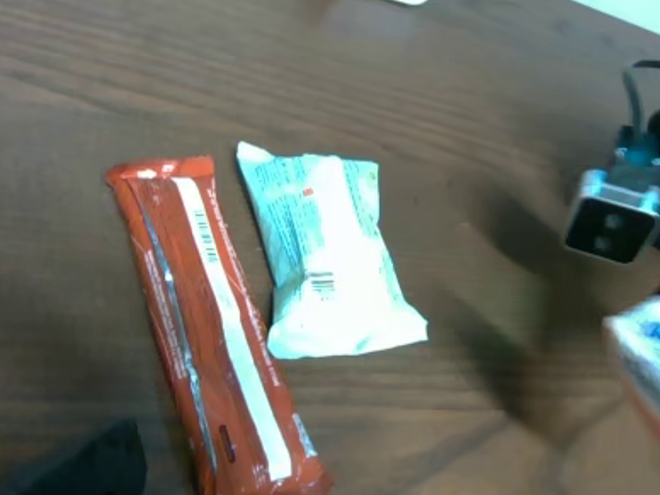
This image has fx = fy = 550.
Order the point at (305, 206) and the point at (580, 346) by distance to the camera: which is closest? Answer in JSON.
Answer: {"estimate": "point at (305, 206)"}
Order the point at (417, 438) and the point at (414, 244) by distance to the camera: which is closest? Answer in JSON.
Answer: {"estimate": "point at (417, 438)"}
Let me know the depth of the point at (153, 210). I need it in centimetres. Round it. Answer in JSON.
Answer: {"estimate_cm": 26}
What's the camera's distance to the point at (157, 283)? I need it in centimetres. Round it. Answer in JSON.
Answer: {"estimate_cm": 25}
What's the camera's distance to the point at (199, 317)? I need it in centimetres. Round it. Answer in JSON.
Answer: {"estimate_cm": 24}
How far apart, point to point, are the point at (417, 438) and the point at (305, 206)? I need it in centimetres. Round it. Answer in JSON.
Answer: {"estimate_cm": 12}
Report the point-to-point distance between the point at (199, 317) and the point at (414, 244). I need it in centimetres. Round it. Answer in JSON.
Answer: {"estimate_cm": 15}
